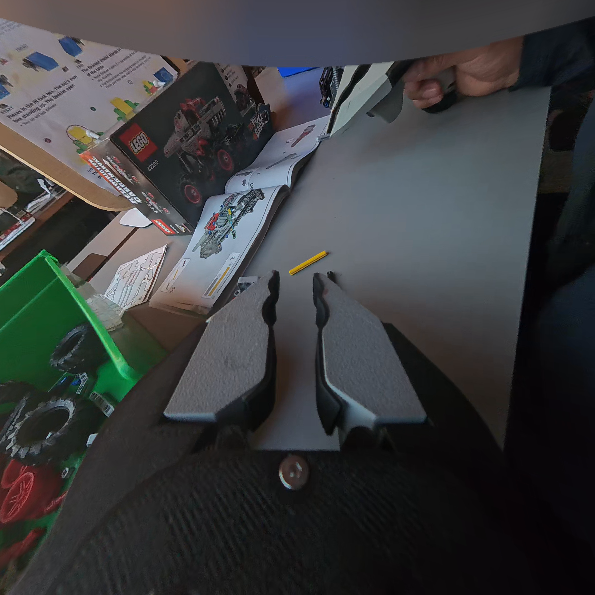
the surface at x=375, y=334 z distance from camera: 9 cm
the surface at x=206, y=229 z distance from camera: 34 cm
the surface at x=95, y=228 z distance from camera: 155 cm
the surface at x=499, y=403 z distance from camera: 13 cm
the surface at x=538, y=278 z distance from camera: 16 cm
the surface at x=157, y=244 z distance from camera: 41 cm
